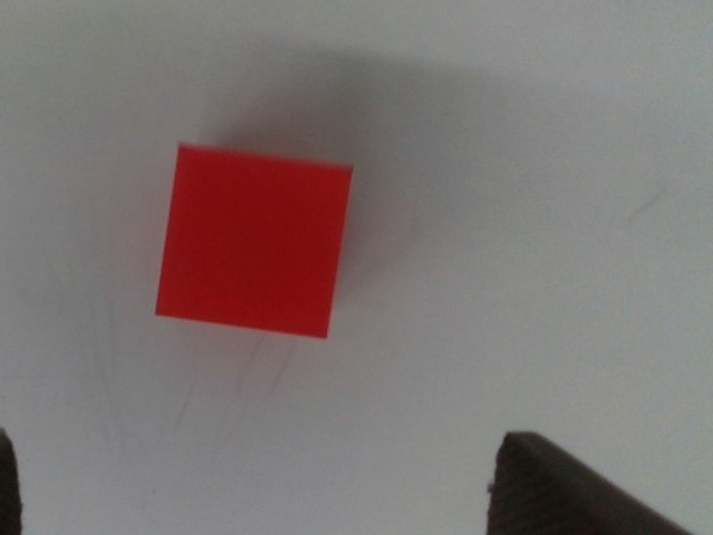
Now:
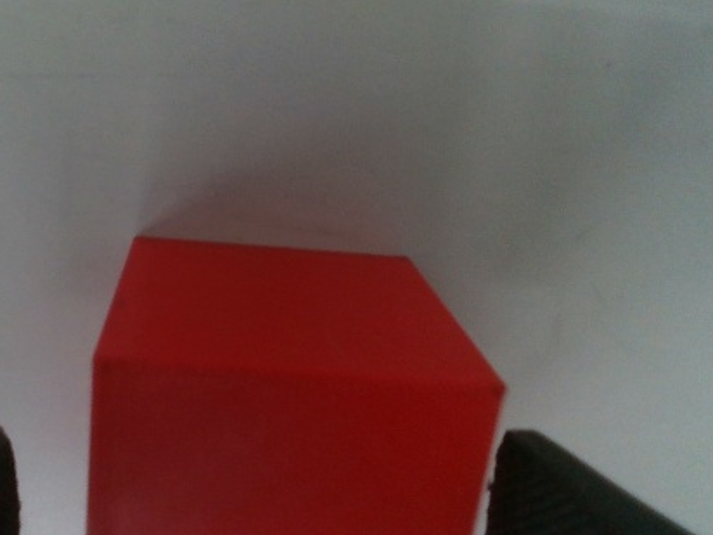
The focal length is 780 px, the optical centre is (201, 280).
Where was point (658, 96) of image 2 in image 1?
[460, 123]
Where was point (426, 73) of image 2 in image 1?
[342, 104]
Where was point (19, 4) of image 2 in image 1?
[145, 59]
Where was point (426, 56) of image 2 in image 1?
[342, 96]
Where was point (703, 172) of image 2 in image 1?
[487, 163]
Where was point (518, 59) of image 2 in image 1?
[388, 101]
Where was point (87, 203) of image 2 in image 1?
[167, 157]
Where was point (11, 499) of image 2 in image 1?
on the gripper
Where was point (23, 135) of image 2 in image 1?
[138, 121]
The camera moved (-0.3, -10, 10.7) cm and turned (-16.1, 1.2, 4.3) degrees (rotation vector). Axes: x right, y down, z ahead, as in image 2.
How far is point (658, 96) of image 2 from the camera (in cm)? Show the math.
In image 1: (460, 123)
Lens distortion: small
Corrected for the turn = (460, 123) rotated by (16.1, -1.2, -4.3) degrees = (446, -145)
Shift in y = -145 - 96 = -241 px
Pixels from centre = -145 - 280 = -425 px
Depth = (focal length * move down - pixels from centre * move ahead) / shift = (780 * (-10) - (-425) * 10.7) / (-241) = (-7800 - (-4547.5)) / (-241) = -3252.5 / (-241) = 13.5 cm
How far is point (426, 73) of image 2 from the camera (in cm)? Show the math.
In image 1: (342, 104)
Lens distortion: small
Corrected for the turn = (342, 104) rotated by (16.1, -1.2, -4.3) degrees = (316, -159)
Shift in y = -159 - 73 = -232 px
Pixels from centre = -159 - 280 = -439 px
Depth = (focal length * move down - pixels from centre * move ahead) / shift = (780 * (-10) - (-439) * 10.7) / (-232) = (-7800 - (-4697.3)) / (-232) = -3102.7 / (-232) = 13.4 cm
